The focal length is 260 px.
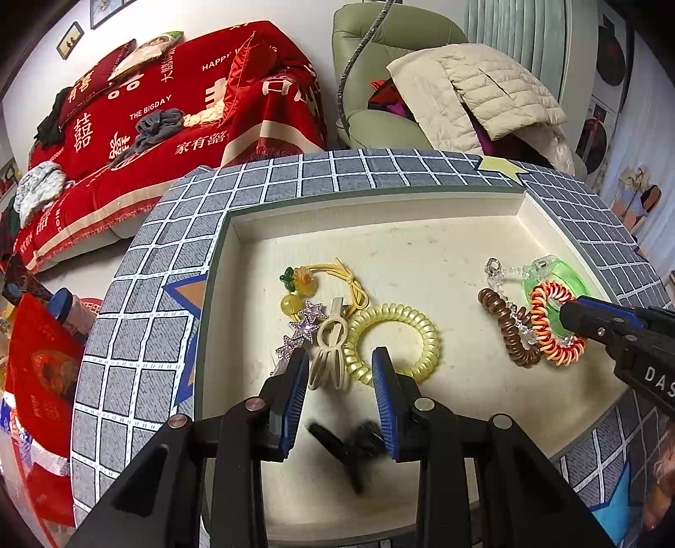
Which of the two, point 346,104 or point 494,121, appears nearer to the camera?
point 494,121

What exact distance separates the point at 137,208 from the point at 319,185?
95.7 cm

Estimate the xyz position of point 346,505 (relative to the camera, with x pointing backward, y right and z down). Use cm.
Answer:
(-9.3, 0.3, 10.4)

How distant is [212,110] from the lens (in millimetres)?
899

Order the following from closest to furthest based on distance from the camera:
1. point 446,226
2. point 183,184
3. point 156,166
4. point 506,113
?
1. point 446,226
2. point 183,184
3. point 506,113
4. point 156,166

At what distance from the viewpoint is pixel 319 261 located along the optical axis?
0.620ft

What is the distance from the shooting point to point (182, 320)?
16.3 centimetres

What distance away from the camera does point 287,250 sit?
0.198 m

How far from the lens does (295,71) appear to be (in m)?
0.890

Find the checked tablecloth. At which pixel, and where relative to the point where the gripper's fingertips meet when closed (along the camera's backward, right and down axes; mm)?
(139, 337), offset (-22, -153, 2)

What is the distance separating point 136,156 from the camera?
72.7cm

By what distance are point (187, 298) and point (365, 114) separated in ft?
2.285

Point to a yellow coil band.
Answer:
[396, 341]

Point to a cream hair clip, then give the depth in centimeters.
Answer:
(329,358), 13.7 centimeters

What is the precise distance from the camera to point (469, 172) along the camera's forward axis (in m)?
0.288

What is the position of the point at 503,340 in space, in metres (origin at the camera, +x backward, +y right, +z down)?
(-0.129, 0.096, 0.030)

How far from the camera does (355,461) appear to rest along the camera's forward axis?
0.352 ft

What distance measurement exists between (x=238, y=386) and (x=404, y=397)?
95mm

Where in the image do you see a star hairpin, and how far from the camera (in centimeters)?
(303, 324), 14.6 centimeters

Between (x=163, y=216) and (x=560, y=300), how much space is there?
38.3 centimetres

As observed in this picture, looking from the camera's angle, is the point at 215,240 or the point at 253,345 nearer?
the point at 253,345
